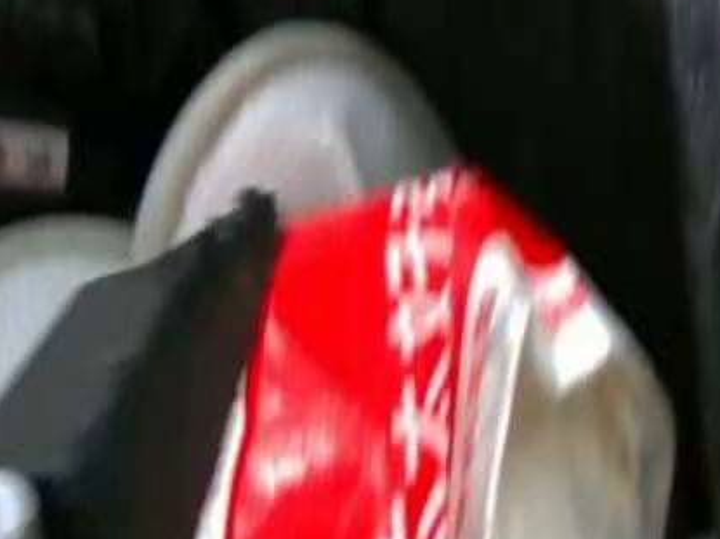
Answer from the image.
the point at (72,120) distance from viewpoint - 24.0 cm
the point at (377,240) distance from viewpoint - 18.0 cm
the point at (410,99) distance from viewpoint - 22.6 cm
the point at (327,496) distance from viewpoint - 17.5 cm
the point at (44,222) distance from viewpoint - 23.3 cm
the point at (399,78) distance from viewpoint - 22.5 cm
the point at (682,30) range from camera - 14.6 cm
